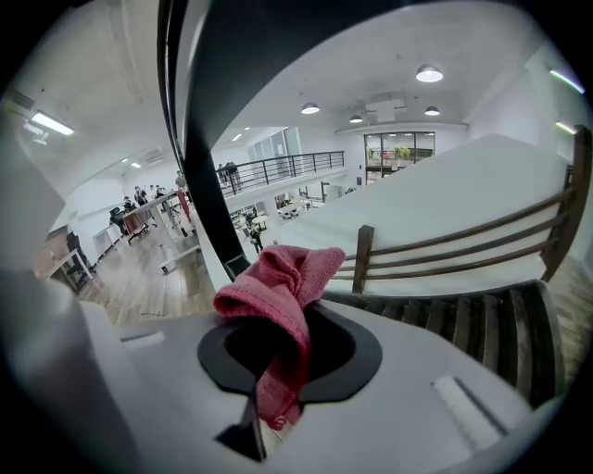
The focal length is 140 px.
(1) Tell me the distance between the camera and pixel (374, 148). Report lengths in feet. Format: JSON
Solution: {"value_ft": 17.9}
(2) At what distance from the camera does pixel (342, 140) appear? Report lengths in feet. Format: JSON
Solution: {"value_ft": 20.2}
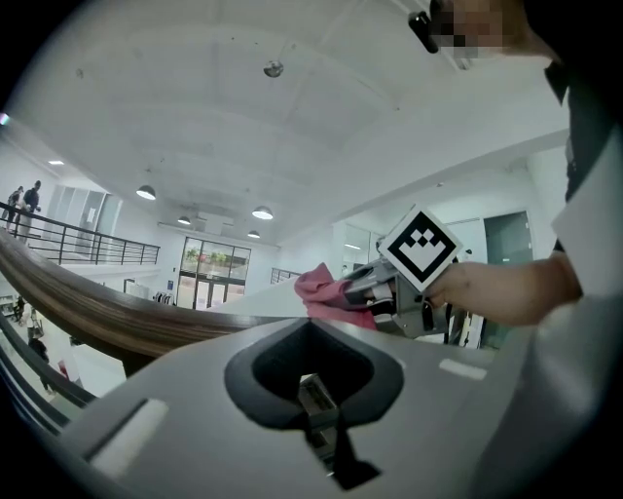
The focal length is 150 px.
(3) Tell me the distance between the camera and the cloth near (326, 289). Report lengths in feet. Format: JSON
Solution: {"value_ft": 0.7}
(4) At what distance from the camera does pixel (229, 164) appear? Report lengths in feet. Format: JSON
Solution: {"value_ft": 10.2}
